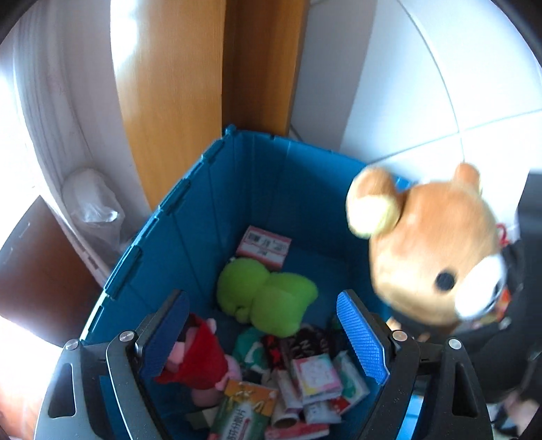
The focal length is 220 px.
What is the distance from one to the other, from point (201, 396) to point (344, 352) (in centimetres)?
27.4

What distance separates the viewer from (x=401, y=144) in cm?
43.9

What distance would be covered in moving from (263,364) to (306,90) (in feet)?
1.926

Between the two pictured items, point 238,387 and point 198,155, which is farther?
point 198,155

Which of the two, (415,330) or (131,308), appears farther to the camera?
(131,308)

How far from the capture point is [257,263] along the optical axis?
17.20 inches

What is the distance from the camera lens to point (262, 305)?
390mm

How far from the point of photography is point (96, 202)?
27.13 inches

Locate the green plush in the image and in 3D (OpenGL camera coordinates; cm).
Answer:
[268, 297], at (-0.4, -14.7, -39.0)

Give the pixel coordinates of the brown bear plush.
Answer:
(432,252)

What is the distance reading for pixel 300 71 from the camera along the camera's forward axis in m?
0.397

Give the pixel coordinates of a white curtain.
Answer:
(55, 98)

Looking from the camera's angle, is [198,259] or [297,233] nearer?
[198,259]

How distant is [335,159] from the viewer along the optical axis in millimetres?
390

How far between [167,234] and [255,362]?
0.957 ft

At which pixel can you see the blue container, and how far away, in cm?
(184,217), 27.3 cm

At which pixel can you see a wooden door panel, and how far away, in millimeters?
[170,84], 339 millimeters

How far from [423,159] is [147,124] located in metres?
0.694

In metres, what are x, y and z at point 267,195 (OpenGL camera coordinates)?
(-0.008, 0.056, -0.491)

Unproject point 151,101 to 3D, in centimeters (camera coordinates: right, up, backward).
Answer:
(-26.2, 27.0, -37.3)

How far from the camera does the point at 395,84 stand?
34.5 cm

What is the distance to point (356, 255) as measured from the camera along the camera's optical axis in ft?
1.771
